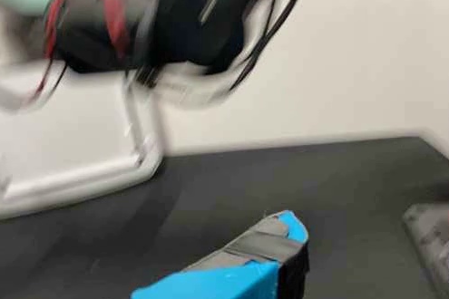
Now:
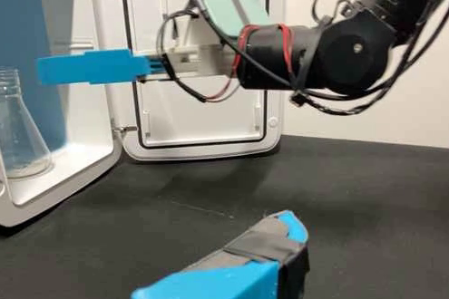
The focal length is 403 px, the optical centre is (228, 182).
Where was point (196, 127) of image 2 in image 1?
[63, 164]
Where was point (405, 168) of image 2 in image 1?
[288, 168]
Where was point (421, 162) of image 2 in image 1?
[304, 159]
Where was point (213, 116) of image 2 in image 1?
[80, 149]
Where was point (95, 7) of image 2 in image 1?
out of view
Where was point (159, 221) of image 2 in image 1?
[7, 289]
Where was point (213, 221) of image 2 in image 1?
[72, 275]
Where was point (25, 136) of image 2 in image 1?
out of view
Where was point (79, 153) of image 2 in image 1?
out of view
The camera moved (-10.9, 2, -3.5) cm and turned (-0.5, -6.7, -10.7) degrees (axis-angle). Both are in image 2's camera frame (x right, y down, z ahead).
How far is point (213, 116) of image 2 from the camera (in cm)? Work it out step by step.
Same point in image 1: (80, 149)
Lens distortion: small
Corrected for the turn = (80, 149) rotated by (0.5, 6.7, 10.7) degrees = (140, 125)
Disparity in x = 140 − 213 = -73 px
Pixels from centre = 140 − 228 = -88 px
Depth = (focal length × move right − pixels from centre × move ahead) / disparity = (403 × (-10.9) − (-88) × (-3.5)) / (-73) = (-4392.7 − 308) / (-73) = -4700.7 / (-73) = 64.4 cm
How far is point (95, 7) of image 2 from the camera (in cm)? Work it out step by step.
Same point in image 1: out of view, so can't triangulate
Estimated depth ≈ 56.9 cm
